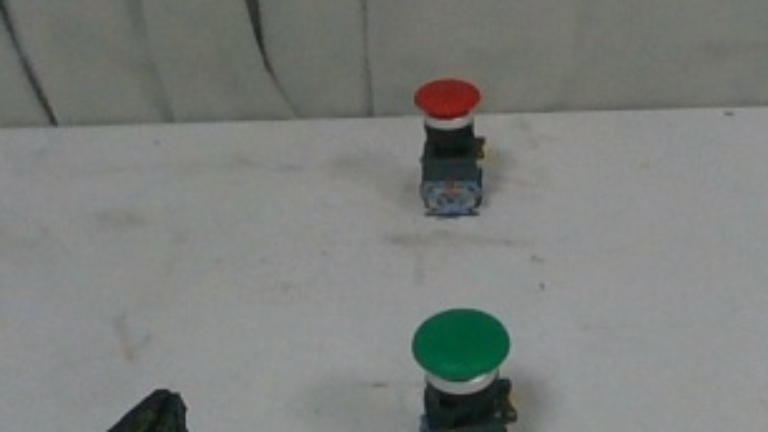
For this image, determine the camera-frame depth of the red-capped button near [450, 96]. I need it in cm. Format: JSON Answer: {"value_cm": 57.5}
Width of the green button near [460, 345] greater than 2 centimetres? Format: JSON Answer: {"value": true}
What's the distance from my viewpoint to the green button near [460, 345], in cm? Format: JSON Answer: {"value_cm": 39.2}
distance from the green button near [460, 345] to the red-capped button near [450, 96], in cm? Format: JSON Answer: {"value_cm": 21.4}
